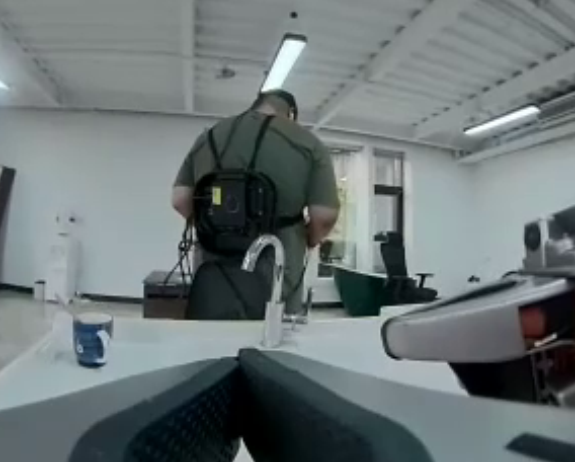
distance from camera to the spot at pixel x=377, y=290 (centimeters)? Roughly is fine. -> 352 cm
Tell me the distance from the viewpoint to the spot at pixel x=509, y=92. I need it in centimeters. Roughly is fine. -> 303 cm
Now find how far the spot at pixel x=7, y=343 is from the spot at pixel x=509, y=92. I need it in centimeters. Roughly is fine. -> 543 cm
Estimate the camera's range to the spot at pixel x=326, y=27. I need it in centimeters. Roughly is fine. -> 222 cm
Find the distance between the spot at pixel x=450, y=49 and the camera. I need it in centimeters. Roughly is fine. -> 247 cm
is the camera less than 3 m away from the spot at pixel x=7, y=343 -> yes
